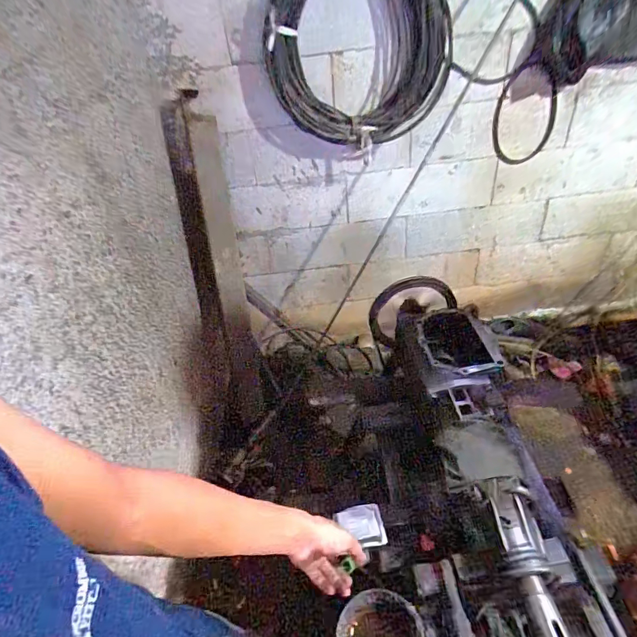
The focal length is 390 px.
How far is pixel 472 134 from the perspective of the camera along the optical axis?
137.3 centimetres

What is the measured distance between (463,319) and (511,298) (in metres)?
1.153

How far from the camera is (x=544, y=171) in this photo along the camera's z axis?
1475 millimetres

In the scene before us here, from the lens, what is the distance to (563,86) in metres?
1.293

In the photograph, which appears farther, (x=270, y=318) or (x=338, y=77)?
(x=270, y=318)

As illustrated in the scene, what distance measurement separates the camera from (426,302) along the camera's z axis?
101.3cm

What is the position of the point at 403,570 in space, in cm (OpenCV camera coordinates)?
(14.9, 44.1, 68.7)

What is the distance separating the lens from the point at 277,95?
1.348 m

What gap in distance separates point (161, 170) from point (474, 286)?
4.507ft

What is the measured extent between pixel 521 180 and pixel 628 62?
441mm

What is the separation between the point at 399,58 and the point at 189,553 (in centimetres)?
127.0

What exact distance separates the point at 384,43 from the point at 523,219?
2.952ft

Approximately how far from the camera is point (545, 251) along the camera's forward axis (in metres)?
1.701

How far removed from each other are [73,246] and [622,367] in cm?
187.9

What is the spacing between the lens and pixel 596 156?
1.466m

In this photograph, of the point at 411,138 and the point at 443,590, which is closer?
the point at 443,590

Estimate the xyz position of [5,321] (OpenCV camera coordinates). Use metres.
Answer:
(-0.510, 0.004, 0.639)

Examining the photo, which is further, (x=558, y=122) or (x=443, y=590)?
(x=558, y=122)

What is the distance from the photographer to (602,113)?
136.6 centimetres

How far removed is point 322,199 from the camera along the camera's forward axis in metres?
1.498

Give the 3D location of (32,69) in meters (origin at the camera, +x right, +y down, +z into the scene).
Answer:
(-0.548, -0.477, 0.753)

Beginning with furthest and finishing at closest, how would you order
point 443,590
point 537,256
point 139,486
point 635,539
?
point 537,256 > point 635,539 > point 443,590 > point 139,486

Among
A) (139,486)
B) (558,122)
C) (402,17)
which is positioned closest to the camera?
(139,486)
